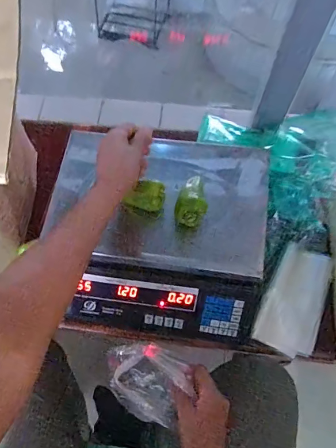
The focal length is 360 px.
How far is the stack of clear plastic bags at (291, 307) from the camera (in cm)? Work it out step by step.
Edge pixels: (313, 251), (279, 352)
Actual span ~ 17.6 cm
Apparent span = sqrt((313 - 279)**2 + (352 - 251)**2) = 107 px
Depth = focal length * actual span / apparent span = 360 * 17.6 / 107 = 59.2 cm
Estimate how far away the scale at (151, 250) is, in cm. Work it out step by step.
Edge pixels: (41, 233), (266, 233)
Actual span ~ 36.6 cm
Apparent span = 266 - 41 = 225 px
Depth = focal length * actual span / apparent span = 360 * 36.6 / 225 = 58.6 cm
